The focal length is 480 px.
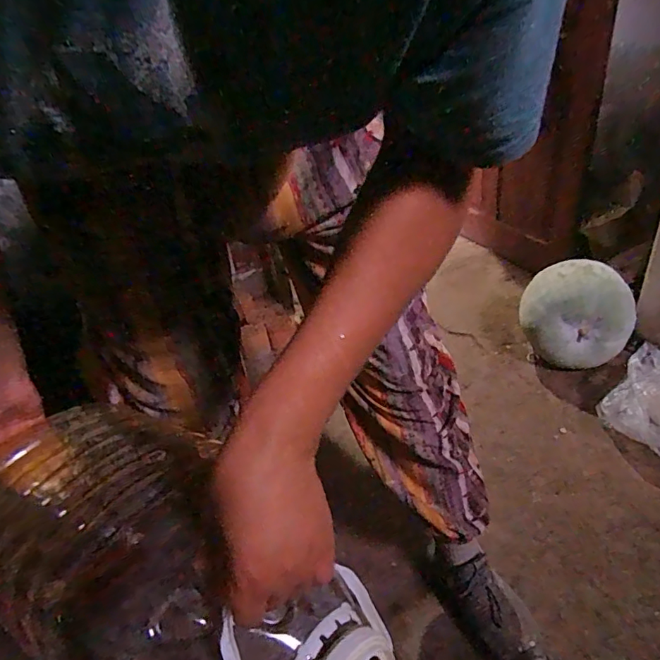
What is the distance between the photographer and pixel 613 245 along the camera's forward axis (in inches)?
59.72

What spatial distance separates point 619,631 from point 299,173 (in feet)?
2.916

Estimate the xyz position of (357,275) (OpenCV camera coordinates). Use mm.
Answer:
(20, -35, 326)

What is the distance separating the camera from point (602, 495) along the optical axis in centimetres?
96.6

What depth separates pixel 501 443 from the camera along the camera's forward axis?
3.710 ft

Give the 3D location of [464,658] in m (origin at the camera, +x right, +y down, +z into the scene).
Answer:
(0.224, 0.552, 0.728)

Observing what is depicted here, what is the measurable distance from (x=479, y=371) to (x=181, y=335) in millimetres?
1016

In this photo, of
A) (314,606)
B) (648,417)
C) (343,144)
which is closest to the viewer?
(314,606)

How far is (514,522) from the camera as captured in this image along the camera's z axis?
3.061ft

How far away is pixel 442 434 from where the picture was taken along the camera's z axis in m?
0.687

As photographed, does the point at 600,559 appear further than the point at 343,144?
Yes

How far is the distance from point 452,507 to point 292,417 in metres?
0.544

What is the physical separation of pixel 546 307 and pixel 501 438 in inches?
15.53

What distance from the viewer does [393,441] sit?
74.6 cm

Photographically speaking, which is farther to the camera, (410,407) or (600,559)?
(600,559)

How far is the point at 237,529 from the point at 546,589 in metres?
0.774

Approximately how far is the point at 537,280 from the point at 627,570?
2.619ft

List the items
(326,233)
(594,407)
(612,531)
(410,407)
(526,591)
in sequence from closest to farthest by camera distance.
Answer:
(326,233) < (410,407) < (526,591) < (612,531) < (594,407)

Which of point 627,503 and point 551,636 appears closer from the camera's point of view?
point 551,636

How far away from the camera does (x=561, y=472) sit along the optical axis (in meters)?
1.028

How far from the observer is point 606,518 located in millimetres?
915

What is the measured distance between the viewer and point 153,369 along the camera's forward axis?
632 mm

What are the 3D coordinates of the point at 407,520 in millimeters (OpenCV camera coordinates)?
(152, 372, 892)
